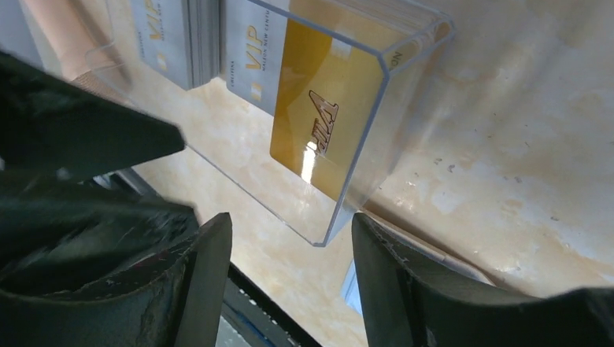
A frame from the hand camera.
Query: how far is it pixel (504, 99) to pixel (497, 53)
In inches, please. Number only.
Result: 0.7
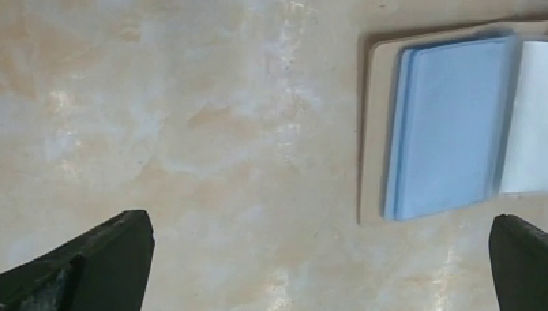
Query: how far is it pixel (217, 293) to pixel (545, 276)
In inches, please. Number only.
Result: 8.4
